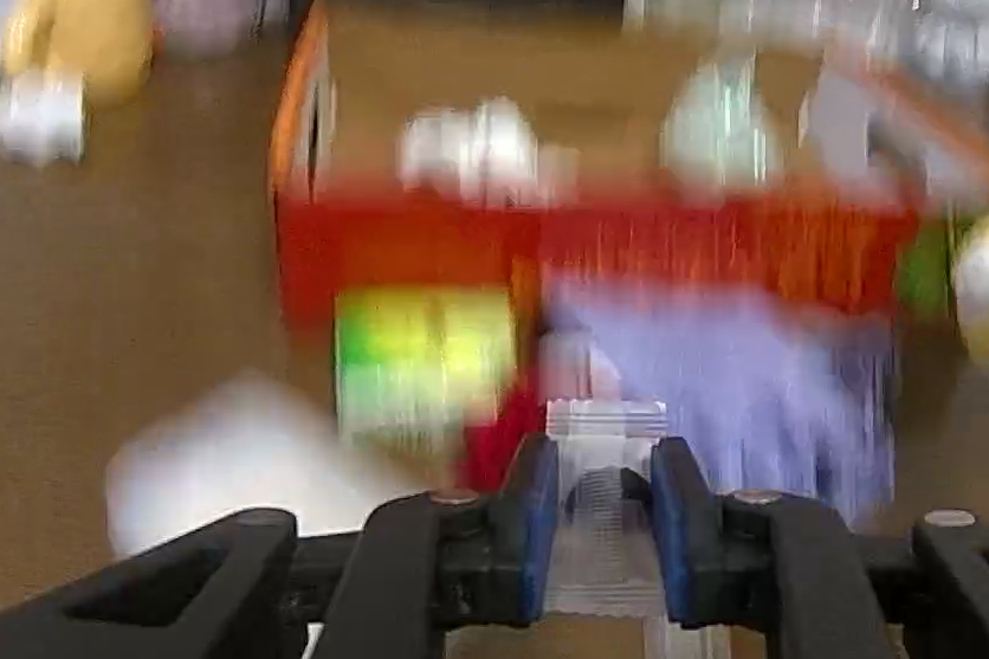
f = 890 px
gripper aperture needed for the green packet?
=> Approximately 6.3 cm.
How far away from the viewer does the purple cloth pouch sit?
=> 28.2 cm.
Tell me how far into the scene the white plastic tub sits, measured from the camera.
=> That's 21.1 cm.
